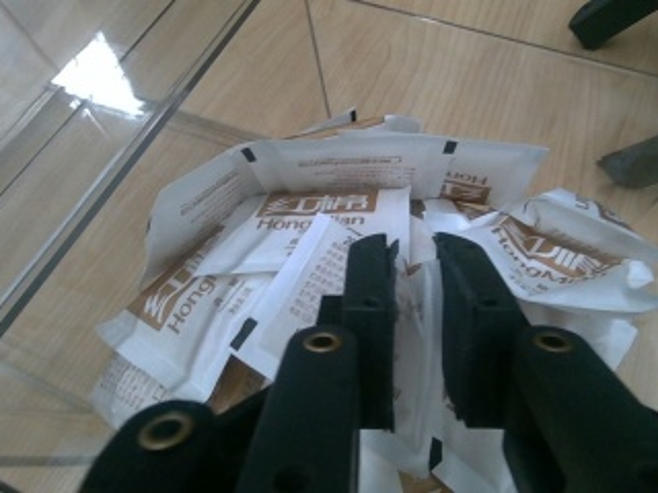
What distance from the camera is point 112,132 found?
10.30 inches

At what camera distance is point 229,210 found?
0.17 meters

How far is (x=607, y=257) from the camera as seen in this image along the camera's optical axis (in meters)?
0.12

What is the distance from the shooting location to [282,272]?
0.14m

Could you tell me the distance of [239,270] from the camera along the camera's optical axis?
0.14m

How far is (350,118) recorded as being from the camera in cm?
17.1

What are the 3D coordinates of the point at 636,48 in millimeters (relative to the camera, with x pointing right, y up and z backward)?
(177, 114, -241)

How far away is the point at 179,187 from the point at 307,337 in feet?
0.28

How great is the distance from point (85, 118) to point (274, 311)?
20.9 centimetres

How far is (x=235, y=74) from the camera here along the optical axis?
10.61 inches

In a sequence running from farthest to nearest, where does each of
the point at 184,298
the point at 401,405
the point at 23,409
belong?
the point at 23,409
the point at 184,298
the point at 401,405

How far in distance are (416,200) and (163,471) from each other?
13.2 cm

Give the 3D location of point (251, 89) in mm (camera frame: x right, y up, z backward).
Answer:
(-44, 91, -263)

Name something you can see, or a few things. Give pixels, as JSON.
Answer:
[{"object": "white paper sachet", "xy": [420, 309]}]

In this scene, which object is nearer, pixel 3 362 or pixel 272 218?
pixel 272 218

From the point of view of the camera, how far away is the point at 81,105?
0.27m

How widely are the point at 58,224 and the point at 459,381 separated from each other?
22.9 cm

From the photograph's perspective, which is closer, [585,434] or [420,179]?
[585,434]
